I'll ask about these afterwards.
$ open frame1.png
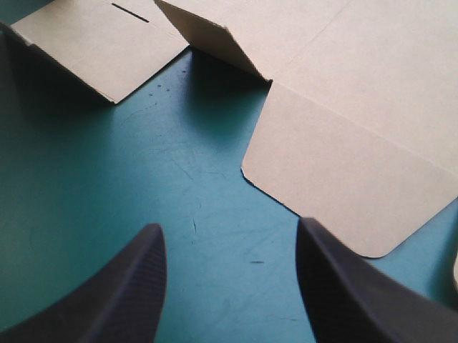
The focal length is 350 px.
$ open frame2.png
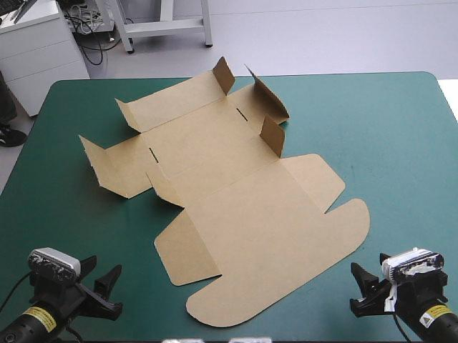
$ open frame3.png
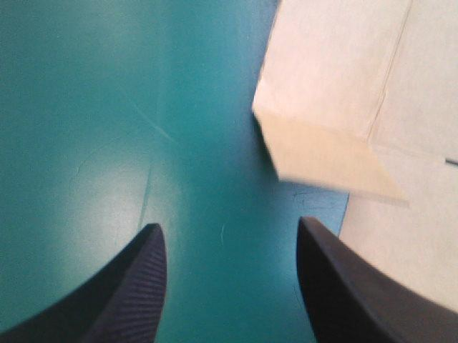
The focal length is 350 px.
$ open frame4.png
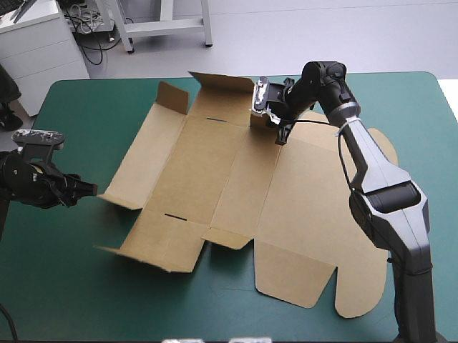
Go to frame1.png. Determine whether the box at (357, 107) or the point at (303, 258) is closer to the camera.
the point at (303, 258)

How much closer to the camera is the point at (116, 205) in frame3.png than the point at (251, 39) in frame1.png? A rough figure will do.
7 cm

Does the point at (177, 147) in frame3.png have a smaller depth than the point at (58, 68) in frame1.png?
yes

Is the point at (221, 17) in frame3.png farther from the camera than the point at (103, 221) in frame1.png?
yes

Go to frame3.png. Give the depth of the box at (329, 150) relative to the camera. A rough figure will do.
about 29 cm

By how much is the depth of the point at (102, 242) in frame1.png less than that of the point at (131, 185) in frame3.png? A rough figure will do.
6 cm

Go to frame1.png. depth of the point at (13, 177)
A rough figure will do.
about 28 cm

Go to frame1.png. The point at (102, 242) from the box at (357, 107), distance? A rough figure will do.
about 24 cm

